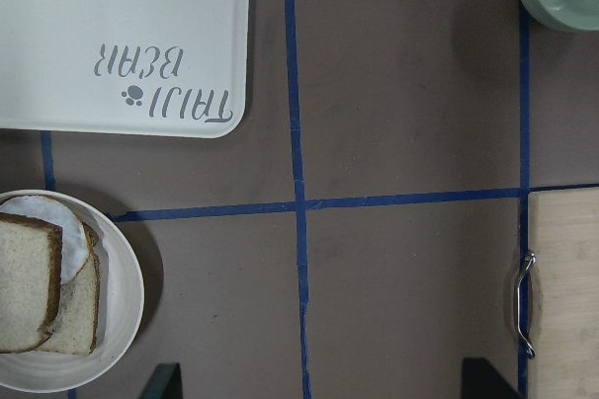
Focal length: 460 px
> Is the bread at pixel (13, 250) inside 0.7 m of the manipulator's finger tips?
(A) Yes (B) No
A
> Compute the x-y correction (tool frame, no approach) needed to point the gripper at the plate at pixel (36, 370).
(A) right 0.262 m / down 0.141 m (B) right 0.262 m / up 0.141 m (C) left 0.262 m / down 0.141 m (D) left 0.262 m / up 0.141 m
C
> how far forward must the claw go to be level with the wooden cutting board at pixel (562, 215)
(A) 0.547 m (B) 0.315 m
B
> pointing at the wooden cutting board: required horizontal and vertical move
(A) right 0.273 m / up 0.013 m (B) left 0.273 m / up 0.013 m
A
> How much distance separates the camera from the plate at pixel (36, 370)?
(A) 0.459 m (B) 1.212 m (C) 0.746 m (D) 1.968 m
A
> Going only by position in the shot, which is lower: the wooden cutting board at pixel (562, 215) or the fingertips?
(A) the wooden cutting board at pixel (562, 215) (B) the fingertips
B
